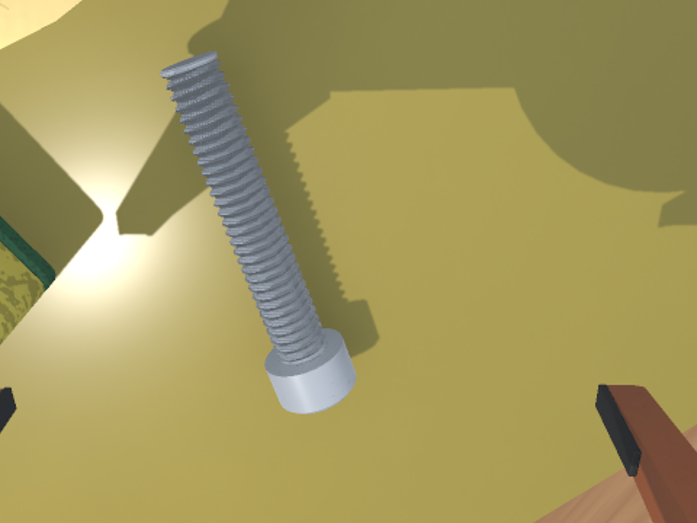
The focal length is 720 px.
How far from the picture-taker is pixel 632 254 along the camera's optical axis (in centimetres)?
16.3

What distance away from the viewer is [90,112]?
0.489 feet

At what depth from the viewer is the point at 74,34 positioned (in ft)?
0.468

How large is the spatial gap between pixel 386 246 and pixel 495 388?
0.047m

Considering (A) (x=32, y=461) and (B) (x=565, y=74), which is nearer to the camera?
(B) (x=565, y=74)

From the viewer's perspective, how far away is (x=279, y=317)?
15.2 centimetres

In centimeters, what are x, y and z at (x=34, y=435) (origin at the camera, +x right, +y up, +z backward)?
(-8.0, -4.4, -18.3)

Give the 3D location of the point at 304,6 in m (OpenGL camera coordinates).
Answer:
(-0.009, 0.050, -0.141)

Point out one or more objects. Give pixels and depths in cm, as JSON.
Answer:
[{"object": "bolt", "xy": [260, 241], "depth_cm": 14.6}]

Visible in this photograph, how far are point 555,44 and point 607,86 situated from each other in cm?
1.4

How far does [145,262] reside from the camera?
163 mm

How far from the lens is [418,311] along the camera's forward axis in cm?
16.8

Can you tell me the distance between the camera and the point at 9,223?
0.159 m

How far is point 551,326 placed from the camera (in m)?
0.170

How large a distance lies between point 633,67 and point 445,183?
0.044 metres

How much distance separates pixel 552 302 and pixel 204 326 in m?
0.081

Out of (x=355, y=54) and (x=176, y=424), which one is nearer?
(x=355, y=54)

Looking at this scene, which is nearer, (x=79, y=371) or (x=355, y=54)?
(x=355, y=54)
